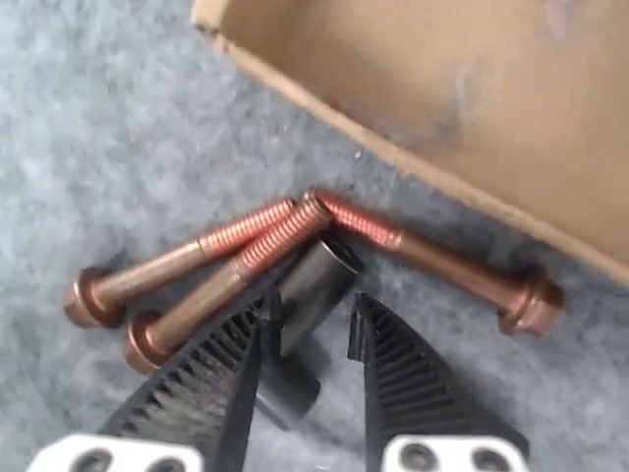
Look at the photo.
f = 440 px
Give me the depth of the surface at (48,17). Measure in inches. Answer in JSON.
Answer: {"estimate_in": 5.5}
Could you estimate how far the surface at (20,104) is from the camera? Measure in inches. Answer in JSON.
Answer: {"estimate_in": 5.6}
From the camera, how far is the surface at (191,156)? Measure in inches. Answer in JSON.
Answer: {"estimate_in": 5.4}
How far is the surface at (86,163) from me, looking through this camera? Measure in inches. Answer in JSON.
Answer: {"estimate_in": 5.5}
depth from camera for the surface at (347,174)
Measure in inches. Answer in JSON.
Answer: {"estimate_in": 5.2}
